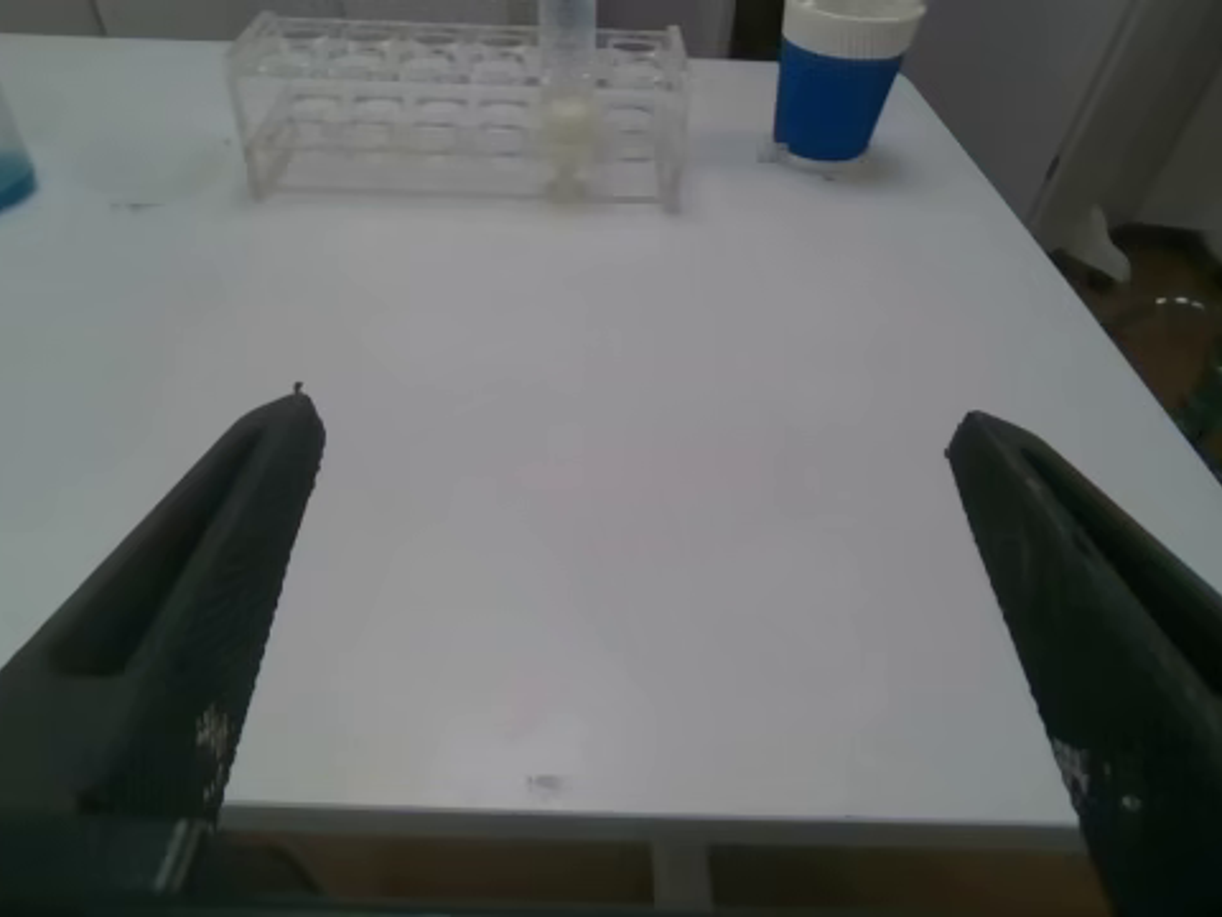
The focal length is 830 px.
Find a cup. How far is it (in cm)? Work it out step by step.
Location: (846, 36)
Opposite edges: (781, 74), (893, 83)
Span in pixels = √((893 - 781)² + (83 - 74)²) = 112 px
Physical span ≈ 6.3 cm
Distance from the camera = focal length · physical span / span in pixels = 830 · 6.3 / 112 = 46.7 cm
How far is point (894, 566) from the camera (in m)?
0.288
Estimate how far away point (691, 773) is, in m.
0.232
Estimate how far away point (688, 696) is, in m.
0.249
